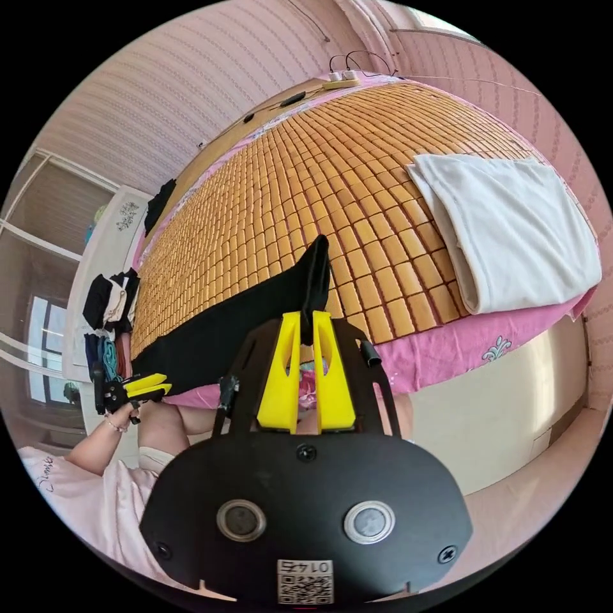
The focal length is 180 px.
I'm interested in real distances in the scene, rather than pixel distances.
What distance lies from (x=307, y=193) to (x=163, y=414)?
2.677 ft

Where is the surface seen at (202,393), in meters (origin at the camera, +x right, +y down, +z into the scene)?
(-0.231, 0.173, 0.328)

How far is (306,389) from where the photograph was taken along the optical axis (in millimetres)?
225

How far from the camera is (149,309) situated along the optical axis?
0.61 meters

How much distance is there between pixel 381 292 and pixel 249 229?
285 millimetres

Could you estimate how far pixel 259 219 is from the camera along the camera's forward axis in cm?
32.3

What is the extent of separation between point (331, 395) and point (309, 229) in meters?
0.25

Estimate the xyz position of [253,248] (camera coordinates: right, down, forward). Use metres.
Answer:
(-0.100, -0.121, 0.312)

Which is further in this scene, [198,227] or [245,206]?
[198,227]

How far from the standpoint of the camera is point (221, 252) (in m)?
0.36

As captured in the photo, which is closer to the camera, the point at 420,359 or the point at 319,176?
the point at 420,359

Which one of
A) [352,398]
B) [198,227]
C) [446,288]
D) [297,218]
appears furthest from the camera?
[198,227]

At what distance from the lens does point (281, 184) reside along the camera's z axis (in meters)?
0.33

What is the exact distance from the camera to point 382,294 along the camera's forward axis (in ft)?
0.63

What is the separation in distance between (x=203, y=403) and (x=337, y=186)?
0.52 m

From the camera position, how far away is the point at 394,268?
191 mm

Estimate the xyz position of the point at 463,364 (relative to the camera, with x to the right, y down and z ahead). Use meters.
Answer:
(0.179, 0.058, 0.154)

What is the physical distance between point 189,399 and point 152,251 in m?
1.00

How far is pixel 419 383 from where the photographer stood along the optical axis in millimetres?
180

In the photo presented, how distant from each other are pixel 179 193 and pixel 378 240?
1.39 metres

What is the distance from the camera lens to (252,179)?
0.40 m

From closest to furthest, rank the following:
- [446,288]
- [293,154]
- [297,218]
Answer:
[446,288] → [297,218] → [293,154]

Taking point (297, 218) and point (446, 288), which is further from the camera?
point (297, 218)
